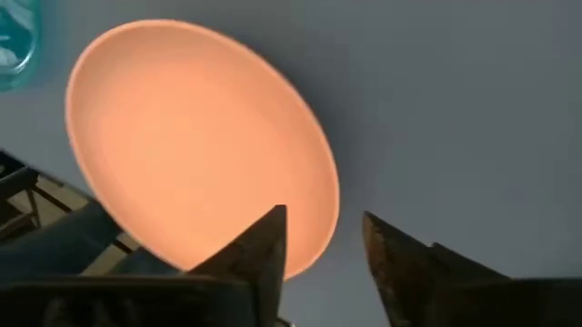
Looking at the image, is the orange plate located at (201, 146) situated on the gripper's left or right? Looks like left.
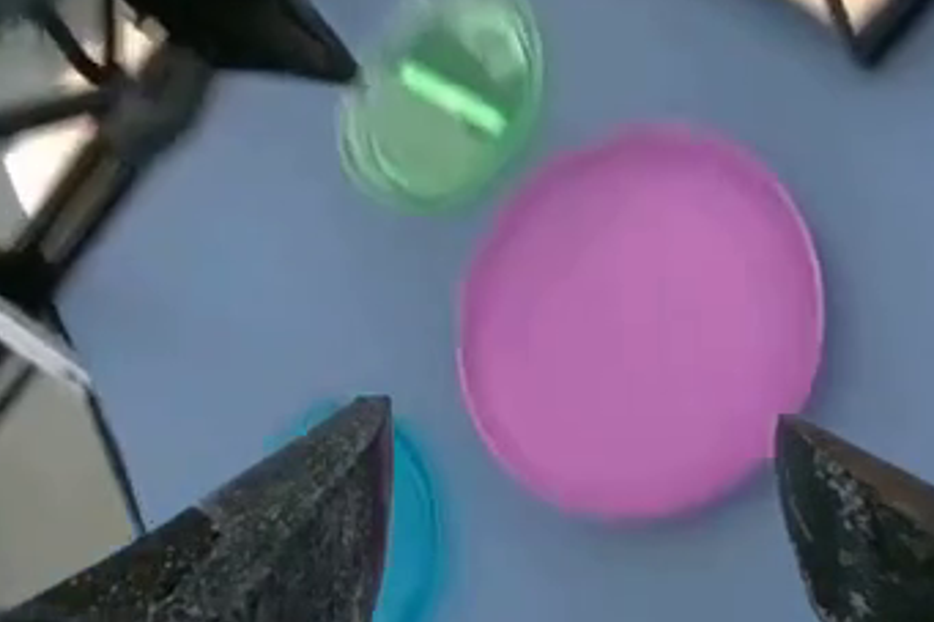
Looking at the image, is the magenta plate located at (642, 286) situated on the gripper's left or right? Looks like right.
